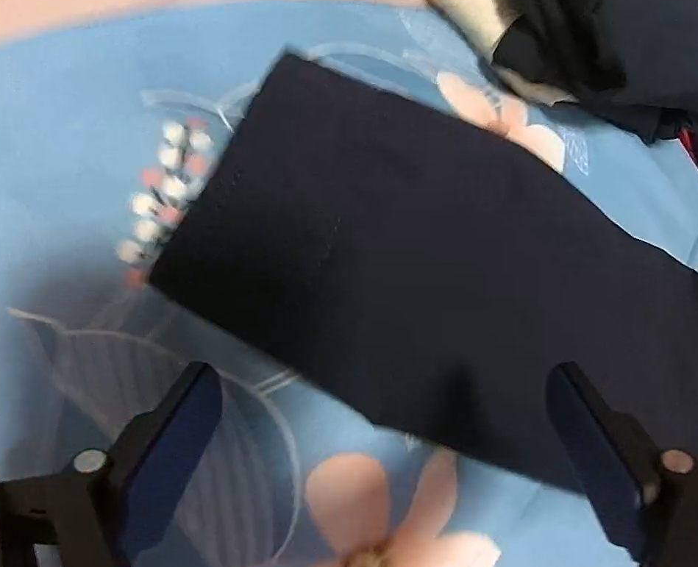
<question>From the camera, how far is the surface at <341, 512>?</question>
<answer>~12.6cm</answer>
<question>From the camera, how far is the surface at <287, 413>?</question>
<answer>~13.1cm</answer>
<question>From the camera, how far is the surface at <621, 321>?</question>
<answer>~18.1cm</answer>
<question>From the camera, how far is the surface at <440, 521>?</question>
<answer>~13.7cm</answer>
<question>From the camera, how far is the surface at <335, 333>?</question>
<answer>~14.1cm</answer>
